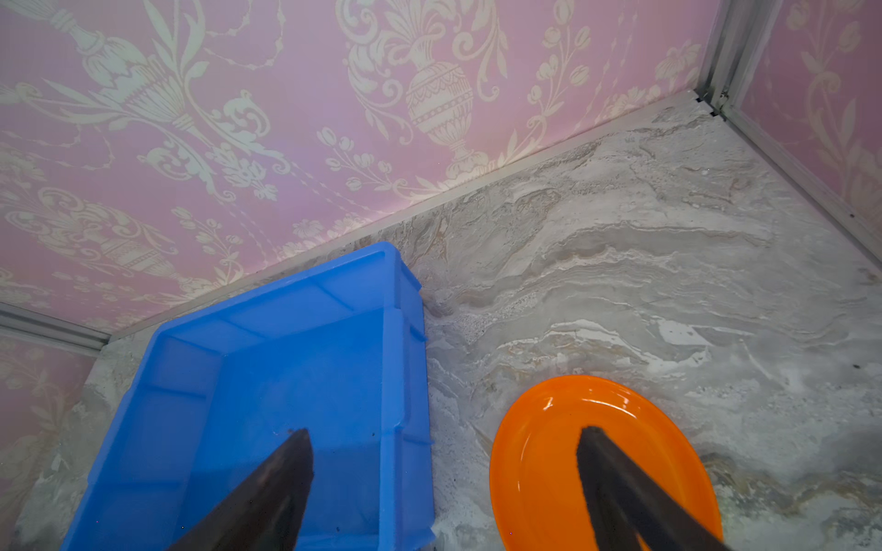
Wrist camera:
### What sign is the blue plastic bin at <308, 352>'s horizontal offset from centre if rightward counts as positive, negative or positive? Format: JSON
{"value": "negative"}

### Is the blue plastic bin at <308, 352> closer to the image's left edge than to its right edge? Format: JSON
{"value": "yes"}

